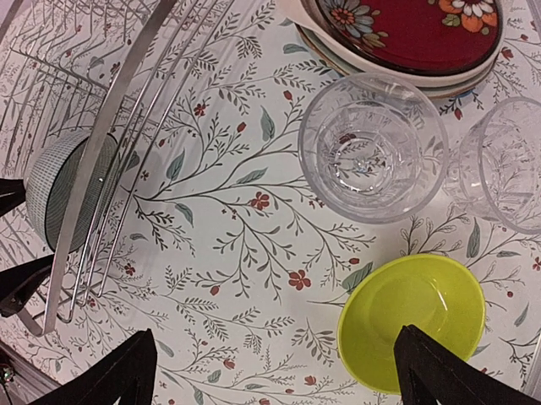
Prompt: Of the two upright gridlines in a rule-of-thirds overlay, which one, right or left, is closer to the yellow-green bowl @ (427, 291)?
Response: right

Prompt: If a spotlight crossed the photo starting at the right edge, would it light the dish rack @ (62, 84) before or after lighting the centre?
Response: after

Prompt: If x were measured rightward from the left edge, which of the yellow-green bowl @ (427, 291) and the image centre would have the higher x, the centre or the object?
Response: the object

